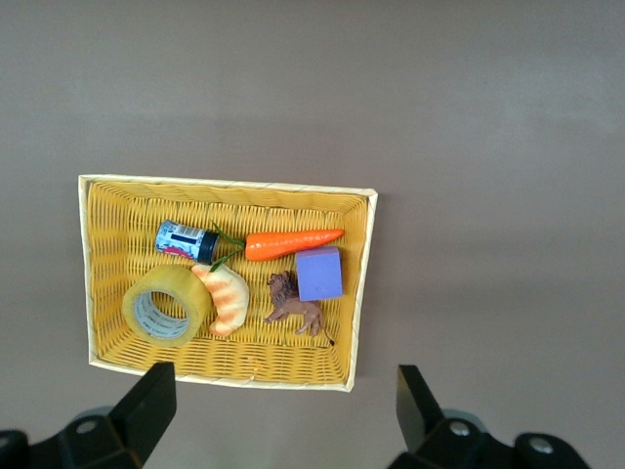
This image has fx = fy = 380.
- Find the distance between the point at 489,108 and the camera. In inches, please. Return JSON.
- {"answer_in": 20.8}
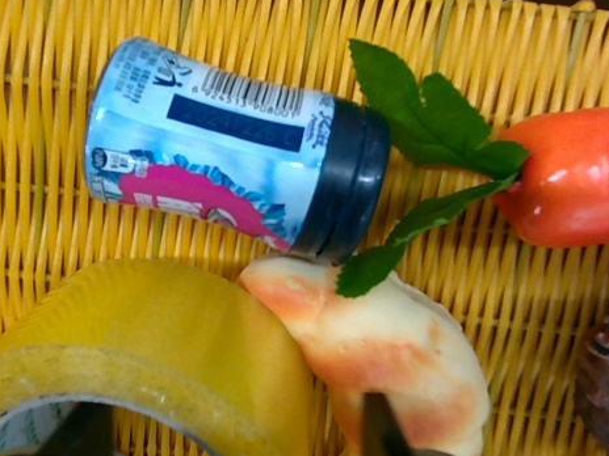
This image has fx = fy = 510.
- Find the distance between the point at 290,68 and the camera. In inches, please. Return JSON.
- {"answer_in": 6.8}
